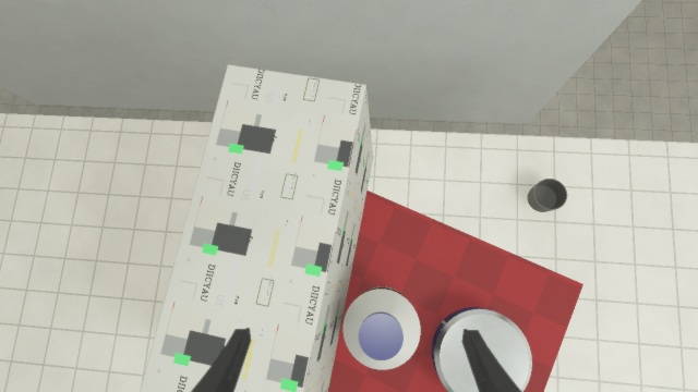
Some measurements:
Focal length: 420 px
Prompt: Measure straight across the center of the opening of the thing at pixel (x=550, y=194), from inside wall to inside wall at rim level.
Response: roughly 1.2 inches

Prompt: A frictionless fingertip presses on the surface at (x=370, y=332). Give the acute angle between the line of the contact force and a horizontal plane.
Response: roughly 90°

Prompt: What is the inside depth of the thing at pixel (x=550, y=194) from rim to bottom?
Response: roughly 0.8 inches

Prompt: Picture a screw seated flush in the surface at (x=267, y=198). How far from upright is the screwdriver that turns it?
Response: roughly 0°

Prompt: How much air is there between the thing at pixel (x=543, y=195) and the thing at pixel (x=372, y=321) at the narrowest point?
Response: roughly 6.2 inches

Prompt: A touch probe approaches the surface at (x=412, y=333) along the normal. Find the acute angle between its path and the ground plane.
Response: roughly 30°

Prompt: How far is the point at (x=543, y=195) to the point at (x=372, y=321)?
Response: roughly 9.8 inches

